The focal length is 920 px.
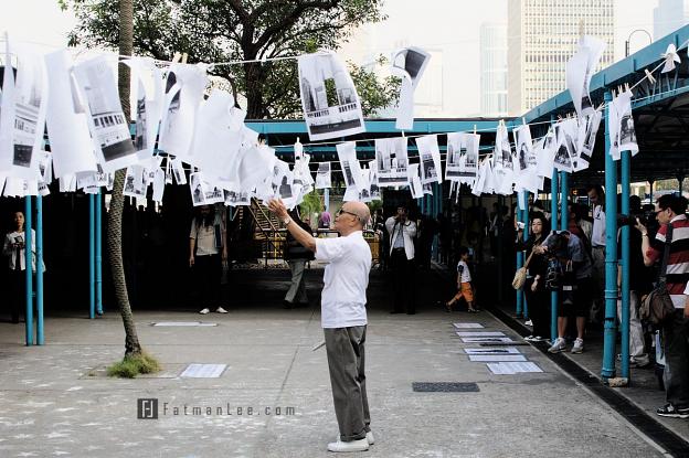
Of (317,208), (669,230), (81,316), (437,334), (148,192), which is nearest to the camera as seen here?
(669,230)

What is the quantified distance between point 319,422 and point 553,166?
4976 mm

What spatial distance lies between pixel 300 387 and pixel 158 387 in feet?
4.56

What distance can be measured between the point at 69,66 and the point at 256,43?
21982 mm

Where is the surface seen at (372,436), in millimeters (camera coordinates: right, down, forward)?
(211, 1555, 6855)

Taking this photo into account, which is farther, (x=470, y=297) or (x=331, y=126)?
(x=470, y=297)

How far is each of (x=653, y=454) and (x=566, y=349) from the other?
16.1ft

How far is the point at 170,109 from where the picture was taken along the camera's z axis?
7543 millimetres

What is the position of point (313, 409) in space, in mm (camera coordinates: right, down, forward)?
(-273, 1570, 7934)

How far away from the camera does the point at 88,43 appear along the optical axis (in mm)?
28609

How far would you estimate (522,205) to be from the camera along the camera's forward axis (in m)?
14.5

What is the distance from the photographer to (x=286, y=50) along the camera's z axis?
96.4ft

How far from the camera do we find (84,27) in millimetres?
28500

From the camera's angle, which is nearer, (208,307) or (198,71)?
(198,71)

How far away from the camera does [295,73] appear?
93.9 feet

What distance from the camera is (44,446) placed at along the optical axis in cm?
670

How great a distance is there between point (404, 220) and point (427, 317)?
1.67 m

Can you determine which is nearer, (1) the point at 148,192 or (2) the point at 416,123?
(2) the point at 416,123

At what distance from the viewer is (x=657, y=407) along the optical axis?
800 centimetres

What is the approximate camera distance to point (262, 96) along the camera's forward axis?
95.5 ft

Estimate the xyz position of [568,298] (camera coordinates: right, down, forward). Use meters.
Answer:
(2.67, 0.83, 10.92)

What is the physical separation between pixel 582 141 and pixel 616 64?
939 millimetres

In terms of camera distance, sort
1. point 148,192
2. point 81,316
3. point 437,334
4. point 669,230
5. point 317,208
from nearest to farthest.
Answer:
point 669,230, point 437,334, point 81,316, point 148,192, point 317,208
